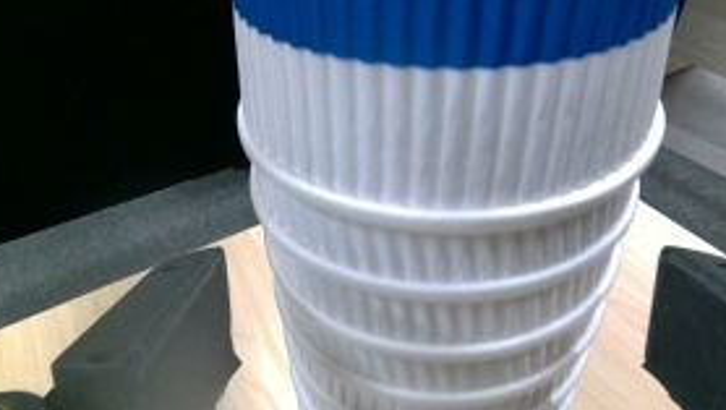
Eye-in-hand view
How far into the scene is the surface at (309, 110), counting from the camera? 8.2 centimetres
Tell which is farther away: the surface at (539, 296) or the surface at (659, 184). The surface at (659, 184)
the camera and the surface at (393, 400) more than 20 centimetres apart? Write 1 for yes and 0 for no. 0
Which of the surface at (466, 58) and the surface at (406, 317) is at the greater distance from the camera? The surface at (406, 317)
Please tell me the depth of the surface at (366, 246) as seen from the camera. 8.2 centimetres
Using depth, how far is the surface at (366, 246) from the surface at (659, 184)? 174.0 centimetres
